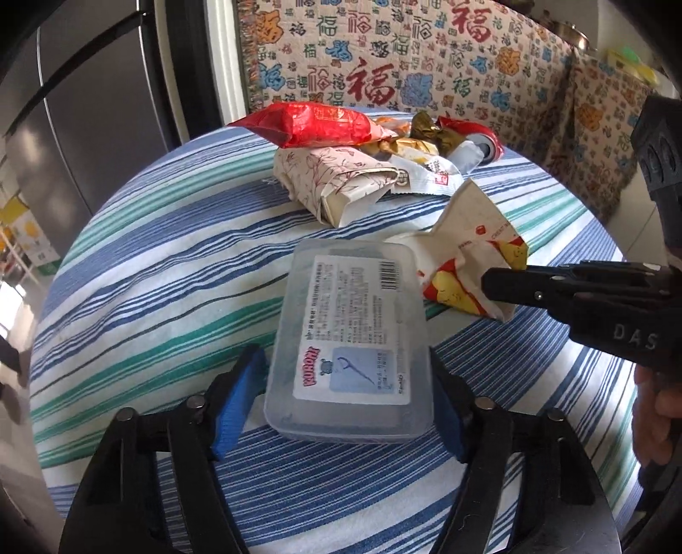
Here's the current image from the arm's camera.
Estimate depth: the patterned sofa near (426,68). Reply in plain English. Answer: Along the camera's viewing axis, the patterned sofa near (426,68) is 0.460 m out.
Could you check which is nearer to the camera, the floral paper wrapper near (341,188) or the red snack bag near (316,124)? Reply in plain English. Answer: Looking at the floral paper wrapper near (341,188) and the red snack bag near (316,124), the camera sits closer to the red snack bag.
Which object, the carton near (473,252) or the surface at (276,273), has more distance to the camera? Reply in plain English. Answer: Of the carton near (473,252) and the surface at (276,273), the one farther from the camera is the surface at (276,273).
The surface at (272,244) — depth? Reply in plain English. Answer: From where the picture was taken, the surface at (272,244) is about 0.169 m away.
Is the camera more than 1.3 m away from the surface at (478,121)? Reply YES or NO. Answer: NO
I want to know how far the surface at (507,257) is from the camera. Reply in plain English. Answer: From where the picture was taken, the surface at (507,257) is about 0.115 m away.
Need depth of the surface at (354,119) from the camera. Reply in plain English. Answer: The distance from the camera to the surface at (354,119) is 0.162 m.
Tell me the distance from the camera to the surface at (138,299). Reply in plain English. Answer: From the lens, the surface at (138,299) is about 0.139 m away.
